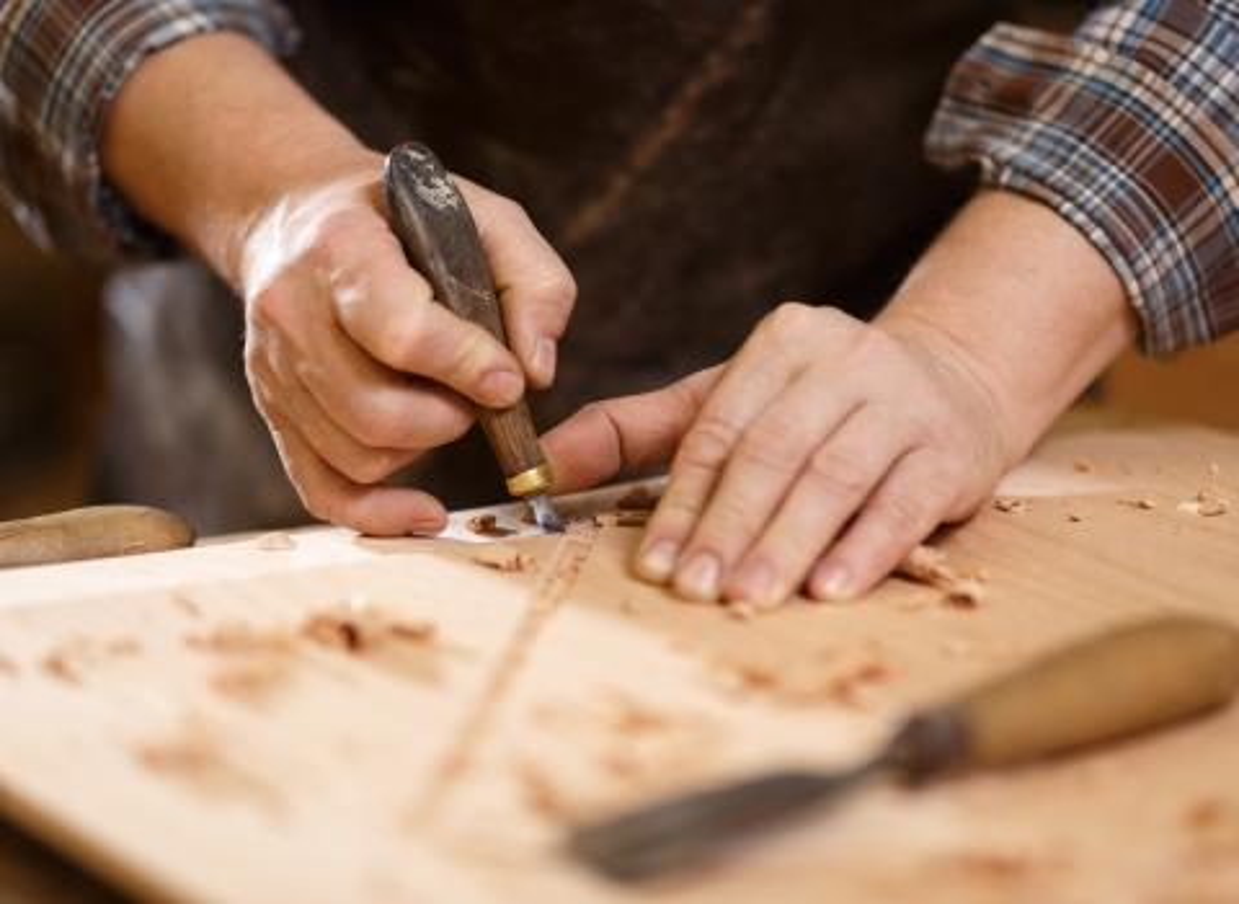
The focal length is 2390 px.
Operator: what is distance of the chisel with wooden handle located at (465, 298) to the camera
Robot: 80.8 centimeters
